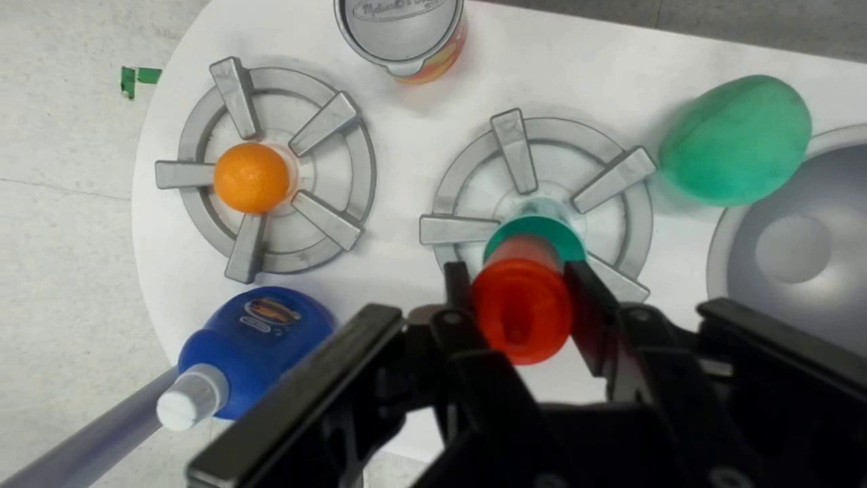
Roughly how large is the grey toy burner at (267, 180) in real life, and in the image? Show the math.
True size ≈ 13.2 cm
Edges: (226, 255), (323, 82)
Size in pixels = sqrt((323 - 226)^2 + (255 - 82)^2) = 198 px
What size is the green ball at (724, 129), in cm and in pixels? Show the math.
True size ≈ 6.1 cm
Edges: (690, 103), (788, 178)
Size in pixels = sqrt((788 - 690)^2 + (178 - 103)^2) = 123 px
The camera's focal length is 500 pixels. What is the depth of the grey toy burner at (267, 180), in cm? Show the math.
Distance from the camera = focal length * true size / size in pixels = 500 * 13.2 / 198 = 33.3 cm
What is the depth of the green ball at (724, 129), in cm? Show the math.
Distance from the camera = focal length * true size / size in pixels = 500 * 6.1 / 123 = 24.8 cm
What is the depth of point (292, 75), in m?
0.314
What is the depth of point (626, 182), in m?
0.283
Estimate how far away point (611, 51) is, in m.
0.300
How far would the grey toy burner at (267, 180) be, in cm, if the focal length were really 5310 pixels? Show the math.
Distance from the camera = focal length * true size / size in pixels = 5310 * 13.2 / 198 = 354.0 cm
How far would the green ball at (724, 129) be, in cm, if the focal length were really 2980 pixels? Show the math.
Distance from the camera = focal length * true size / size in pixels = 2980 * 6.1 / 123 = 147.8 cm
